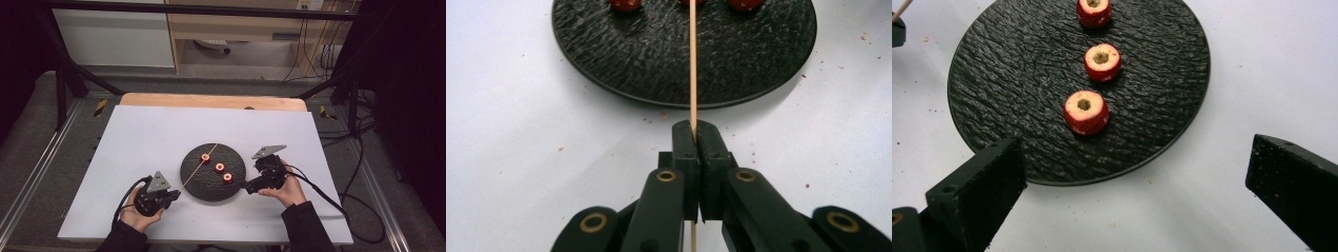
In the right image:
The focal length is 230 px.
How far apart are the surface at <1154, 15> and the plate seen at <1006, 77> in real space, point to point?

Approximately 13.9 centimeters.

How far apart are the surface at <1267, 116> and the surface at <904, 165> in real space, point to point?

Approximately 28.6 centimeters.

How far apart are the surface at <1234, 100> and the surface at <1161, 21> in real space, point to point?

Approximately 9.0 centimeters.

